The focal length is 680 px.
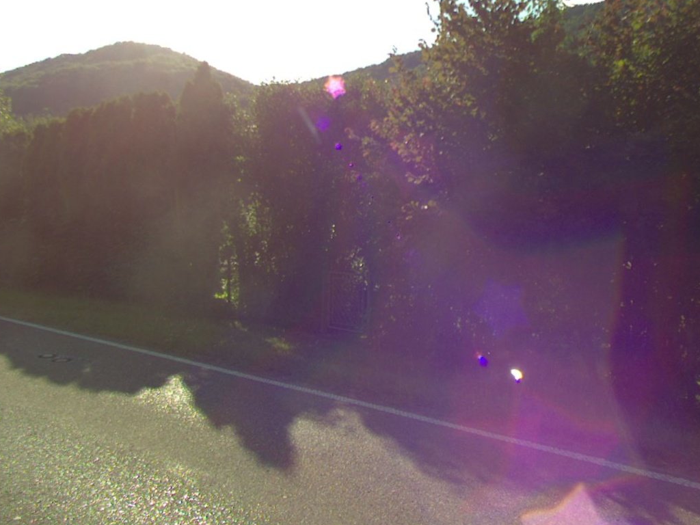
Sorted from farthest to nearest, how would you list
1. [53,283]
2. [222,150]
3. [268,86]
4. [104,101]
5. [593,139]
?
[53,283], [104,101], [222,150], [268,86], [593,139]

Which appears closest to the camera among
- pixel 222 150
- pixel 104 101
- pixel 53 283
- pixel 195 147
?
pixel 222 150

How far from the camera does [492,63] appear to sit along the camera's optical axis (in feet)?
26.2

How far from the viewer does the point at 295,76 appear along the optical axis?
1164 centimetres

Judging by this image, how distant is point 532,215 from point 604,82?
1.70 m

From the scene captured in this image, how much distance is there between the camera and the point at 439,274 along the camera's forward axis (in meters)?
9.23

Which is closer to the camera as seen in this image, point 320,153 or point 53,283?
point 320,153

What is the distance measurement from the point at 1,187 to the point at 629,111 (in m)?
17.6

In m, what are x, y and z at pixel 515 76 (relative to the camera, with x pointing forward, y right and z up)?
(6.99, 1.74, 1.90)

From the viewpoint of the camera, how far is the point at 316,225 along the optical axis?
38.6 feet

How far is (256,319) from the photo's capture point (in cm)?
1282

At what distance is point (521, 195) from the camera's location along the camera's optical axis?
723 cm

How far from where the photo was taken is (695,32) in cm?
718

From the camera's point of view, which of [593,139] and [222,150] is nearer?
[593,139]

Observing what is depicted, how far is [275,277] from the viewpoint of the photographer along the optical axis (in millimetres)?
12572

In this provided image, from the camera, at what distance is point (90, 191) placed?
15239 mm

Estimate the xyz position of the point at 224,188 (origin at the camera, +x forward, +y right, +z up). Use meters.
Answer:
(13.10, -2.40, 1.39)

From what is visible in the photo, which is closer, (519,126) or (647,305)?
(519,126)

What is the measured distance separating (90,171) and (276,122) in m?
6.23

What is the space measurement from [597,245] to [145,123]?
10.3 metres

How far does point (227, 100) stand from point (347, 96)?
8.97 ft

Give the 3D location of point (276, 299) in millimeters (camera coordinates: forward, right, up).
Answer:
(13028, -1372, -658)

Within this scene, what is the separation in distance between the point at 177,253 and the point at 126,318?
3.87 m
